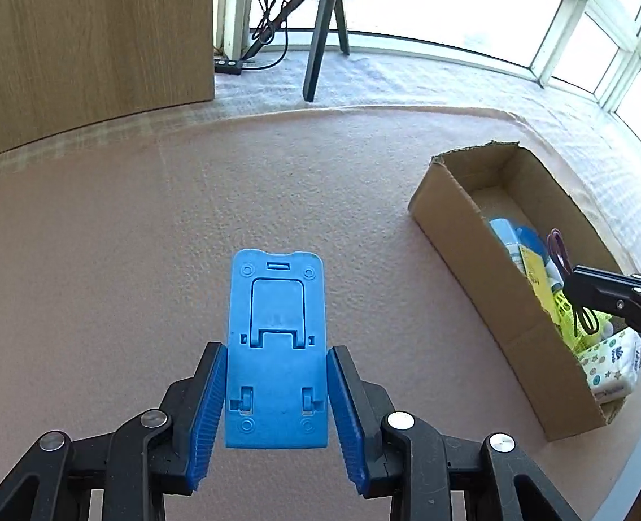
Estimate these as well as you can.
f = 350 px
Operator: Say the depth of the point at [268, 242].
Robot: The camera sees the point at [268, 242] at a depth of 10.5 inches.
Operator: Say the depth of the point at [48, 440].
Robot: The camera sees the point at [48, 440] at a depth of 2.2 inches.
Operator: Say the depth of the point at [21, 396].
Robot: The camera sees the point at [21, 396] at a depth of 6.0 inches.
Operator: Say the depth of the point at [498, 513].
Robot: The camera sees the point at [498, 513] at a depth of 1.9 inches.
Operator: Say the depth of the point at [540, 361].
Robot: The camera sees the point at [540, 361] at a depth of 8.8 inches.
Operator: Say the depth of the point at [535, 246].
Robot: The camera sees the point at [535, 246] at a depth of 12.4 inches.
